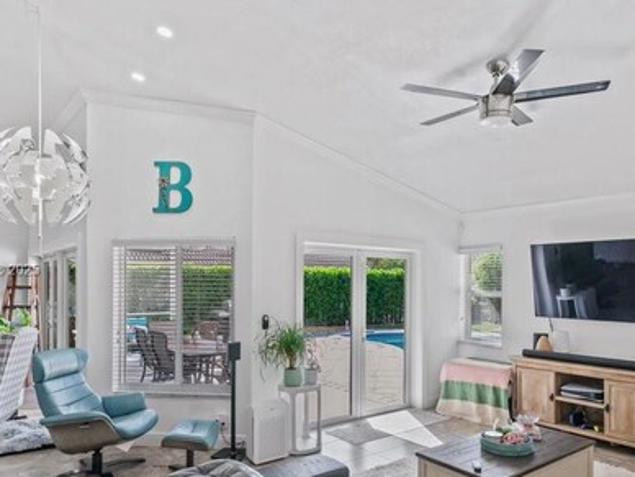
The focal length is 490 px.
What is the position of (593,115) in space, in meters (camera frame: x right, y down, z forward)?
(2.05, -0.90, 3.58)

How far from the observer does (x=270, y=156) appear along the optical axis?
496 cm

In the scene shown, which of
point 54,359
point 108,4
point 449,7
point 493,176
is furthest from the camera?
point 493,176

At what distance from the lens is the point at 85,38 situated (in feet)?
13.5

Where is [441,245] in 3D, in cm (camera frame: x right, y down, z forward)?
(161, 9, 629)

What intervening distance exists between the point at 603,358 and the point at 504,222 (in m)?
1.94

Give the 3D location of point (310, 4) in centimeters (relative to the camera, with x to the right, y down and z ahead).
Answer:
(-3, -134, 297)

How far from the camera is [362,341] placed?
5721mm

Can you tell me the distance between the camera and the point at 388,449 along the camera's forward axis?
462 cm

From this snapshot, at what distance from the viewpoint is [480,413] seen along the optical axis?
17.7ft

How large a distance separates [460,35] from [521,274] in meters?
3.57

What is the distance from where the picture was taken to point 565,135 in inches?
157

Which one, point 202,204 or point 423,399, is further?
point 423,399

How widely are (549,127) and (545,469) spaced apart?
257 centimetres

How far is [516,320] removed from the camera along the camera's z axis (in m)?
5.72

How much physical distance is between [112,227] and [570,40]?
4.32 metres

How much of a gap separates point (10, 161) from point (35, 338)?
3935mm

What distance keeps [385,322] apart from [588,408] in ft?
7.86

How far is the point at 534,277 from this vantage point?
213 inches

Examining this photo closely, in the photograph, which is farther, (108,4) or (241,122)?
(241,122)

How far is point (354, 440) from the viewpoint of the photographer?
4.96m

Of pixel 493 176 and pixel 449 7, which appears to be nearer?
pixel 449 7

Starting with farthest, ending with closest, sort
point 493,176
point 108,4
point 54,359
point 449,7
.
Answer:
1. point 493,176
2. point 54,359
3. point 108,4
4. point 449,7
